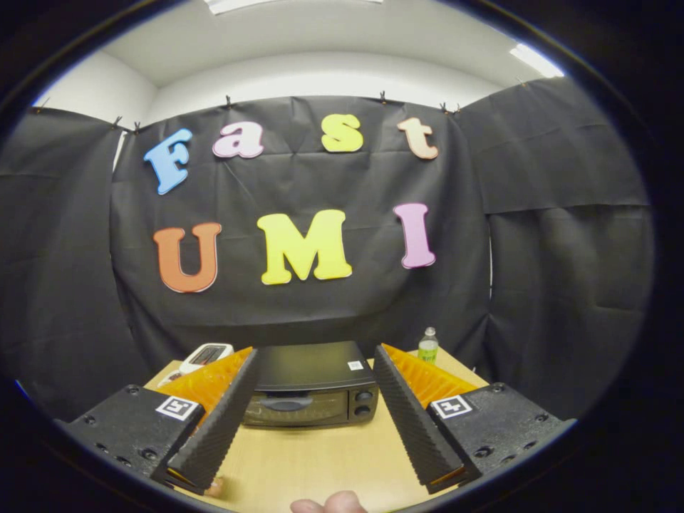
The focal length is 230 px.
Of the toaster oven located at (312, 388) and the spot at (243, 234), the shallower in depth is the toaster oven located at (312, 388).
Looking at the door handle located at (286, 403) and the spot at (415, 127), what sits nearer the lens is the door handle located at (286, 403).
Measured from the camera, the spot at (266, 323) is 79.3 cm away.
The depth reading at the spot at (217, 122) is 81.2 cm.
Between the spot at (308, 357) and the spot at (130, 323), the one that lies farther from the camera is the spot at (130, 323).
